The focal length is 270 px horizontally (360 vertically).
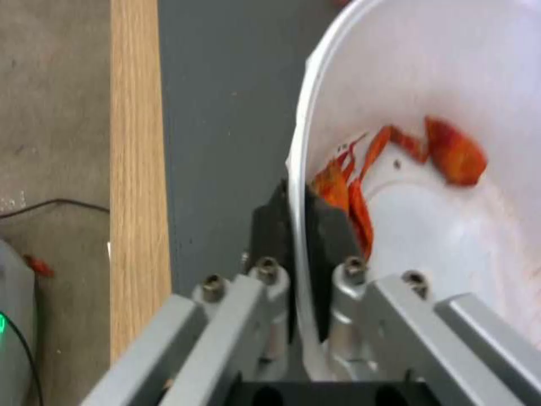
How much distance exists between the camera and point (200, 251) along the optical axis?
18.1 cm

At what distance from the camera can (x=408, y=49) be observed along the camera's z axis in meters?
0.182

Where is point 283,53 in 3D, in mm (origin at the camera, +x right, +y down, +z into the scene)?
(11, -103, 252)

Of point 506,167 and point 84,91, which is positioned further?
point 84,91

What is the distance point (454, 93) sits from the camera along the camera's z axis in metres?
0.200

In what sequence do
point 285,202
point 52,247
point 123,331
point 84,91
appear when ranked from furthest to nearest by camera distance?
point 84,91, point 52,247, point 123,331, point 285,202

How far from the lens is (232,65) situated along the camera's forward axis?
0.233 meters

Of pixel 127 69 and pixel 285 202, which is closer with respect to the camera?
pixel 285 202

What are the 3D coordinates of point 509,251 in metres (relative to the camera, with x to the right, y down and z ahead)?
(0.172, 0.027, 0.196)

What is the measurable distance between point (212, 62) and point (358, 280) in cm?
19.4

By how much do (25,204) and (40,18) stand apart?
1.827 feet

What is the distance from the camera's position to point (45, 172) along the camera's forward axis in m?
0.863

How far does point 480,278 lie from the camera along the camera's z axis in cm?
19.6

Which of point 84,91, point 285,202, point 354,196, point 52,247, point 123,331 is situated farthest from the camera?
point 84,91

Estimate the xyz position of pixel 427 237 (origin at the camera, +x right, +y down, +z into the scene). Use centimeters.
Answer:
(11.9, 2.0, 20.6)

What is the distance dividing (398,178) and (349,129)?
0.053 meters

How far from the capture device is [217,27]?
24.1 cm

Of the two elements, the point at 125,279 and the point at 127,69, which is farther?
the point at 127,69

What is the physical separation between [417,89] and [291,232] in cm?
15.2

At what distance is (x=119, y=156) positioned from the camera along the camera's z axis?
7.32 inches

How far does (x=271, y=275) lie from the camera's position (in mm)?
87

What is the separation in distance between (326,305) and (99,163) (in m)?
1.016

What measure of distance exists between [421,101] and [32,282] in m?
0.966
